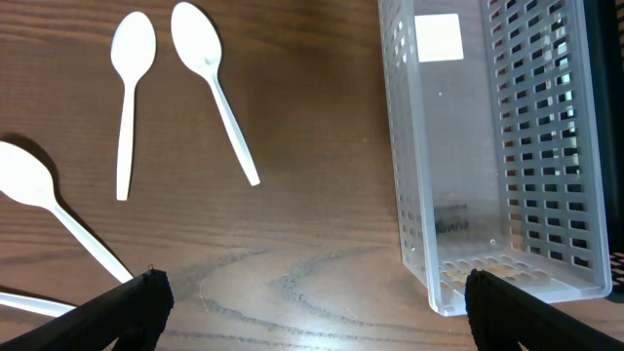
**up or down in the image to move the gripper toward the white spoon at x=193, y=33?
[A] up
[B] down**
[A] up

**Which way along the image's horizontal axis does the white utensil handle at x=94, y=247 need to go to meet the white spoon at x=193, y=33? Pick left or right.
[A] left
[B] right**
[B] right

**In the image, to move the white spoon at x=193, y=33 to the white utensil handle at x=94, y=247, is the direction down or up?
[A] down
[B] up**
[A] down

